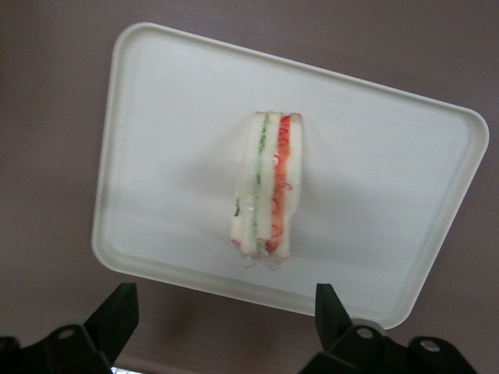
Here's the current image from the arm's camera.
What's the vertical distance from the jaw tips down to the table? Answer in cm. 17.3 centimetres.
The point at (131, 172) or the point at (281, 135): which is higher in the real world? The point at (281, 135).
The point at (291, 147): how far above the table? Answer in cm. 4.8 centimetres.
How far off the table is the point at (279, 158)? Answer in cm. 6.1 centimetres.
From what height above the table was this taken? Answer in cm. 31.7 centimetres.
